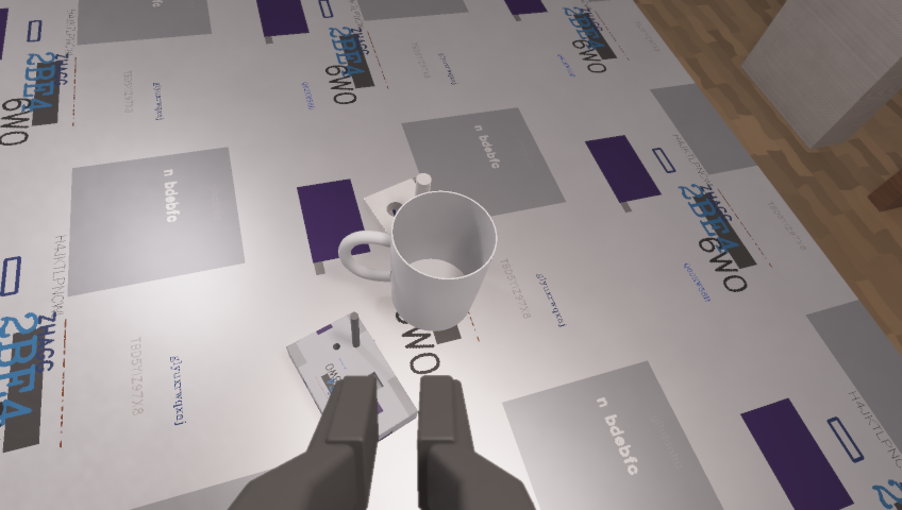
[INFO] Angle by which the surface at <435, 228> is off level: 88 deg
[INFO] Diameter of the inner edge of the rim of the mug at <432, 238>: 7.7 cm
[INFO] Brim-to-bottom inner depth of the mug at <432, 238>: 9.6 cm
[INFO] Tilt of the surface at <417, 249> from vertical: 3 deg
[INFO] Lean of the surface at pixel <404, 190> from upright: 90 deg
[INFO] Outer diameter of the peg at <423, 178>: 1.3 cm
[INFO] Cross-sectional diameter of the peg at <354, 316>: 0.6 cm
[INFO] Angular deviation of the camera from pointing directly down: 33 deg
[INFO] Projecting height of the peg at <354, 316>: 5.2 cm
